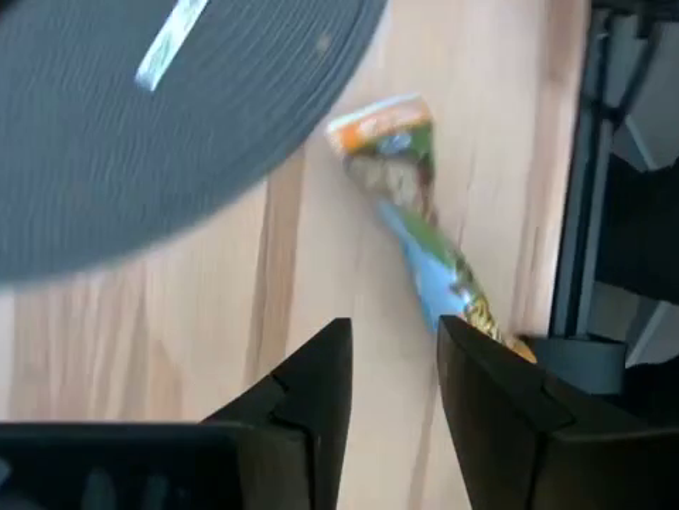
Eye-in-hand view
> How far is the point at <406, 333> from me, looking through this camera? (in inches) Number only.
8.5
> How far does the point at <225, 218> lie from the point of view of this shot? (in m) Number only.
0.197
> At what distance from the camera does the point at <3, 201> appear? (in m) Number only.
0.180
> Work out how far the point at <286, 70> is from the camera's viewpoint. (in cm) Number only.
20.1
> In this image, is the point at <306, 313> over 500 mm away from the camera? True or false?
False
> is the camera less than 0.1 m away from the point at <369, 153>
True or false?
False
